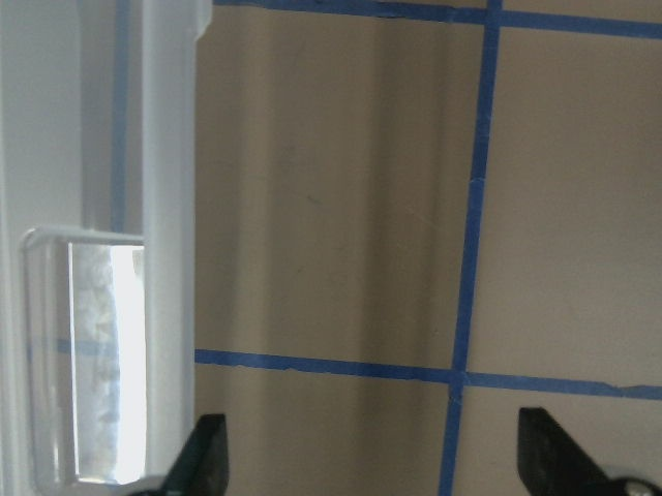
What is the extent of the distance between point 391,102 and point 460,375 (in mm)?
193

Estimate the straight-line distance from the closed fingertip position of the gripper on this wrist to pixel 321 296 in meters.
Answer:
0.175

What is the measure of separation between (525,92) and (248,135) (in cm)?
18.3

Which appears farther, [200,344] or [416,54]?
[200,344]

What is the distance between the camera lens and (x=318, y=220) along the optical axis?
32.5 centimetres

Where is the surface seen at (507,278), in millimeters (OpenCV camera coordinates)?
(118, 21, 327)

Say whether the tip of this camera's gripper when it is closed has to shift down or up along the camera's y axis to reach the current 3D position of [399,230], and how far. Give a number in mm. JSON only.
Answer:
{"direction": "up", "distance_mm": 69}

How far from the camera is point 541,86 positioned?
1.019ft

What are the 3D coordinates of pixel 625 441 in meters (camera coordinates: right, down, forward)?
(0.208, 0.138, 0.340)

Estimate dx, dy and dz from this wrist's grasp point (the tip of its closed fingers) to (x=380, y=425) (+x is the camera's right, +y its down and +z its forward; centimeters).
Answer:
(2.2, 6.9, 18.3)

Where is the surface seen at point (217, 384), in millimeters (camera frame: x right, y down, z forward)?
(-82, 97, 342)

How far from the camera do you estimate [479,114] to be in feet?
1.029

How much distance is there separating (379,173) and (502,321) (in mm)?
133

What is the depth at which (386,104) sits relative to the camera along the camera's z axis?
31.4 cm

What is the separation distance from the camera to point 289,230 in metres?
0.326

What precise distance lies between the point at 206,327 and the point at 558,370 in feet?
0.810

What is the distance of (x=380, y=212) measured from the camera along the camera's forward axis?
1.061 feet

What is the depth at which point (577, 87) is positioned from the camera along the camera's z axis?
12.20 inches

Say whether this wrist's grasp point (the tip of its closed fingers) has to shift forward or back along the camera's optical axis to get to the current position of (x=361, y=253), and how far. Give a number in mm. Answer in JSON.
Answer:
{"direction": "forward", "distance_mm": 167}

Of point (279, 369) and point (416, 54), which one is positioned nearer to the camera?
point (416, 54)

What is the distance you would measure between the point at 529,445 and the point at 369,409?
216 millimetres

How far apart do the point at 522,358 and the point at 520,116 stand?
6.46 inches

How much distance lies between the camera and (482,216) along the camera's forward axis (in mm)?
322

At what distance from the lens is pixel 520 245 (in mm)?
324
